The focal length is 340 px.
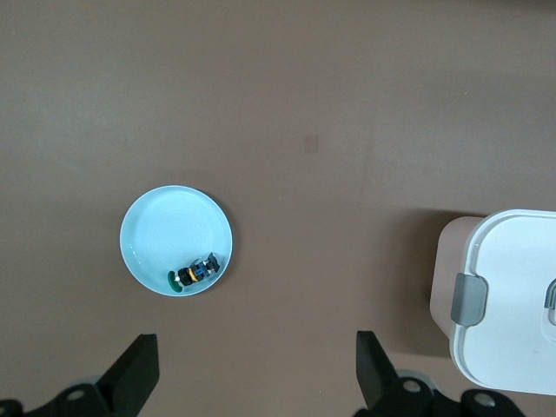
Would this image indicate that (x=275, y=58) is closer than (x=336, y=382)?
Yes

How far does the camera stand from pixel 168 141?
55.2 centimetres

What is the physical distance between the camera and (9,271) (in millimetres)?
575

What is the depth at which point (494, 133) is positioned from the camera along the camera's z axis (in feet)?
1.798

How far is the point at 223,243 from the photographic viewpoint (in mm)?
564

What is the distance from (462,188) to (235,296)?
0.422m

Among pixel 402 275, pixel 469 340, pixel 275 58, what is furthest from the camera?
pixel 402 275

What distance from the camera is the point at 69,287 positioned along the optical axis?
0.578m

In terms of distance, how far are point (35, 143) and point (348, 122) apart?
52.0cm

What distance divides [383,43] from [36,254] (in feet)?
2.225

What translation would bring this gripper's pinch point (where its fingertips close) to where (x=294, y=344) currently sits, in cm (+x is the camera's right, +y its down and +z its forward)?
(3.5, 16.8, 42.1)

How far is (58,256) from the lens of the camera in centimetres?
57.2

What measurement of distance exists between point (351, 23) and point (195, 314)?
0.544 m

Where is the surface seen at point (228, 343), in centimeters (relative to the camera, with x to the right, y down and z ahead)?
(-9.2, 22.9, 58.6)

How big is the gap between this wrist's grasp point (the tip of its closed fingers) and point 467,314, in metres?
0.359

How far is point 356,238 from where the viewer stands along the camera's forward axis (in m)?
0.567

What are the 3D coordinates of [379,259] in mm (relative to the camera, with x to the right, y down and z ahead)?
(167, 80, 570)

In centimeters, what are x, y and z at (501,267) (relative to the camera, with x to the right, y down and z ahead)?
(27.5, 6.8, 41.5)

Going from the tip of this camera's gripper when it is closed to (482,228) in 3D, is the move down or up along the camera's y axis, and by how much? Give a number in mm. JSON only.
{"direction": "up", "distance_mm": 41}

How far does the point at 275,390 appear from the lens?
1.949 feet

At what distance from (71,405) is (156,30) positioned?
0.575 meters

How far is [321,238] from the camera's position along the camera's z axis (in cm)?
56.7

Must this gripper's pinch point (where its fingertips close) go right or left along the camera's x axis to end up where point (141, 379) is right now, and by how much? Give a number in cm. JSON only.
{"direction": "left", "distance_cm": 4.4}

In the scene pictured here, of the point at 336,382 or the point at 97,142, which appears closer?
the point at 97,142

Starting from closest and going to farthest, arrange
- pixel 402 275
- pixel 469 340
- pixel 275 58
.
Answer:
pixel 469 340
pixel 275 58
pixel 402 275

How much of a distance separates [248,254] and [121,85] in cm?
34.6
